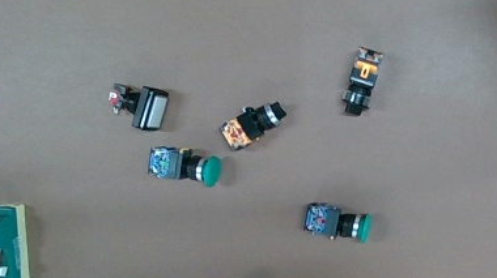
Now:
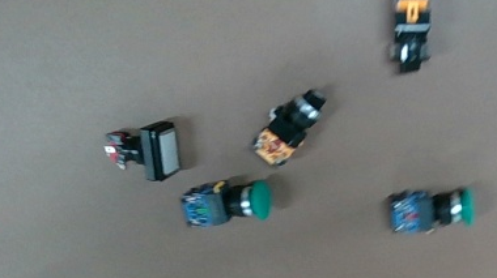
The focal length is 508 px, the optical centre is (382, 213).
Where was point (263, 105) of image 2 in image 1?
[240, 103]
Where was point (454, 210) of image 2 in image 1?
[354, 226]
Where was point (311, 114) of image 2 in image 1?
[273, 119]
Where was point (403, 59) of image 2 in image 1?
[349, 102]
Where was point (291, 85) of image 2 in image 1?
[265, 96]
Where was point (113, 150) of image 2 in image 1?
[115, 96]
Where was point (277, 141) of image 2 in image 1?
[240, 130]
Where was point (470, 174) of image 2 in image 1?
[375, 206]
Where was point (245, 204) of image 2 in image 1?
[198, 169]
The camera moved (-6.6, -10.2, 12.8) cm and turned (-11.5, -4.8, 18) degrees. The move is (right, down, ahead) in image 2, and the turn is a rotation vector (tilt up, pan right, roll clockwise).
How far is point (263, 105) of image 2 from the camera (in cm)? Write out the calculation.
In image 1: (240, 103)
Lens distortion: small
Corrected for the turn = (240, 103) rotated by (11.5, 4.8, -18) degrees = (234, 41)
Disparity in y = 41 - 105 = -64 px
Pixels from centre = 41 - 213 = -172 px
Depth = (focal length * move down - pixels from centre * move ahead) / disparity = (508 * (-10.2) - (-172) * 12.8) / (-64) = (-5181.6 - (-2201.6)) / (-64) = -2980 / (-64) = 46.6 cm
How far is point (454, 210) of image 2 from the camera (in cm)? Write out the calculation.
In image 1: (354, 226)
Lens distortion: small
Corrected for the turn = (354, 226) rotated by (11.5, 4.8, -18) degrees = (385, 126)
Disparity in y = 126 - 210 = -84 px
Pixels from centre = 126 - 213 = -87 px
Depth = (focal length * move down - pixels from centre * move ahead) / disparity = (508 * (-10.2) - (-87) * 12.8) / (-84) = (-5181.6 - (-1113.6)) / (-84) = -4068 / (-84) = 48.4 cm
